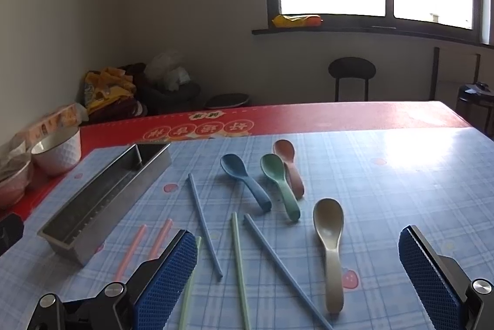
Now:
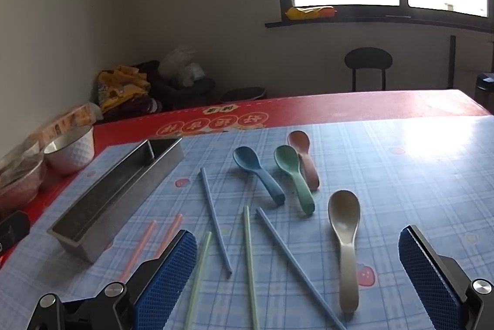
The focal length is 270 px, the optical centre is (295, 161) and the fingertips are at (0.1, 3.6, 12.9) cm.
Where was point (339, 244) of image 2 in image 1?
[324, 250]
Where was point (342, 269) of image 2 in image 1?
[328, 273]
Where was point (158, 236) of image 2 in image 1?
[148, 240]
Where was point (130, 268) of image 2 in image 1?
[122, 271]
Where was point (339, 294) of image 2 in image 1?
[325, 296]
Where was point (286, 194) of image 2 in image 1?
[272, 201]
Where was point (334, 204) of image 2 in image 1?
[319, 211]
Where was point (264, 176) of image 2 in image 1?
[251, 183]
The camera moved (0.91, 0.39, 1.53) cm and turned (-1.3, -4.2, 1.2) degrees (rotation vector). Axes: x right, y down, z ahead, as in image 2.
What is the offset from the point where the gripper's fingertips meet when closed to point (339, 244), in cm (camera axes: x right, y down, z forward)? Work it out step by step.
Match in image 1: (324, 250)
Lens distortion: small
Without the rotation = (324, 250) rotated by (1.3, 4.2, -1.2) degrees = (346, 243)
Shift in x = 346 − 339 = 7 px, too small to triangulate
Depth ≈ 24.8 cm
Right of the camera ≈ 4.3 cm
Down from the camera ≈ 7.9 cm
From the fingertips = (right, down, depth) − fingertips = (4.3, 7.9, 24.8) − (0.1, 3.6, 12.9) = (4.2, 4.3, 11.9) cm
Between the fingers? no
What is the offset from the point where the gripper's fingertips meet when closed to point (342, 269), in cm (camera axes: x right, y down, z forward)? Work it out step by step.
Match in image 1: (328, 273)
Lens distortion: small
Without the rotation = (328, 273) rotated by (1.3, 4.2, -1.2) degrees = (350, 266)
Shift in x = 350 − 342 = 8 px, too small to triangulate
Depth ≈ 22.0 cm
Right of the camera ≈ 4.2 cm
Down from the camera ≈ 9.4 cm
From the fingertips = (right, down, depth) − fingertips = (4.2, 9.4, 22.0) − (0.1, 3.6, 12.9) = (4.1, 5.8, 9.1) cm
Between the fingers? no
